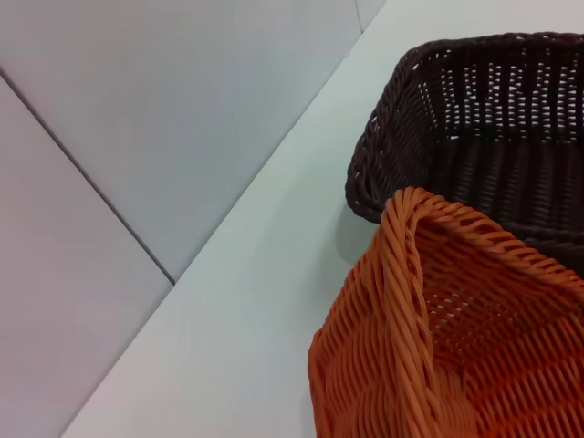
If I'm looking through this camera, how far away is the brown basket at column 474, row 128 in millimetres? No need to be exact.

546

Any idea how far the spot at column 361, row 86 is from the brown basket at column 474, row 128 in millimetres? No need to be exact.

167

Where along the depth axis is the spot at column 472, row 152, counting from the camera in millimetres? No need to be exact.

536

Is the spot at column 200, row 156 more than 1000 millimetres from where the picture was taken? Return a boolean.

false

